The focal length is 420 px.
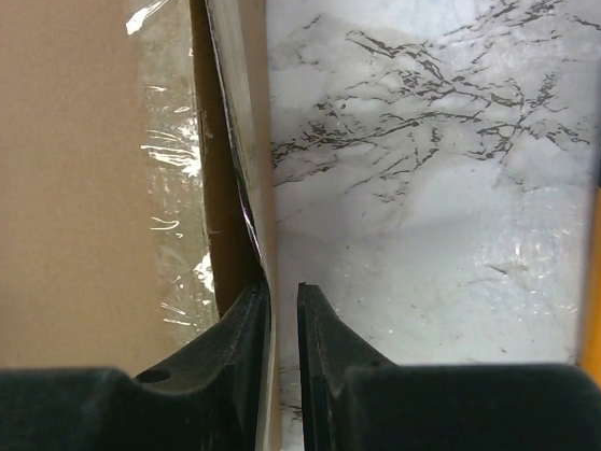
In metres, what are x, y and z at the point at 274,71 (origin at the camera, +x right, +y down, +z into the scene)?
(-0.011, -0.065, 0.182)

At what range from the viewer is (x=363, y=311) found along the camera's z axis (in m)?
0.20

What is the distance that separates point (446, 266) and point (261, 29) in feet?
0.41

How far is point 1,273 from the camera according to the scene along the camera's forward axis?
221 millimetres

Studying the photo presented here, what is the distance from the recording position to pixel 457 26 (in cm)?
15.8

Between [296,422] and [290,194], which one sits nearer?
[290,194]

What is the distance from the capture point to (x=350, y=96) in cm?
17.5

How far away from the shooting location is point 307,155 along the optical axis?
0.612 feet

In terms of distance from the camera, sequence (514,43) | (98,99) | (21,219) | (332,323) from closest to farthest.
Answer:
(332,323)
(514,43)
(98,99)
(21,219)

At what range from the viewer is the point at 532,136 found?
0.525 feet

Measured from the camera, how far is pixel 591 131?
15.4 cm

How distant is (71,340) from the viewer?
22.4cm

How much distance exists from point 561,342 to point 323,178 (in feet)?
0.41

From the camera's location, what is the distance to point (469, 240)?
6.94 inches

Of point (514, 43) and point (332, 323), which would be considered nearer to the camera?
point (332, 323)

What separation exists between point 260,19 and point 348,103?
48mm

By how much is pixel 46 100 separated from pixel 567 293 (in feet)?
0.79

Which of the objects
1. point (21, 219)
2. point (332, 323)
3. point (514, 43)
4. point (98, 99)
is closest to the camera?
point (332, 323)

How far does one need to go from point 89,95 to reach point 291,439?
20.1 centimetres

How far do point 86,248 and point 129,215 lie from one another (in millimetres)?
31

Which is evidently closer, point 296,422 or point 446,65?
point 446,65

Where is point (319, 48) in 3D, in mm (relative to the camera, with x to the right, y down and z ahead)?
(8, -72, 174)

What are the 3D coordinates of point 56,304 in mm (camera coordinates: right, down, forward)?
(-128, 41, 219)
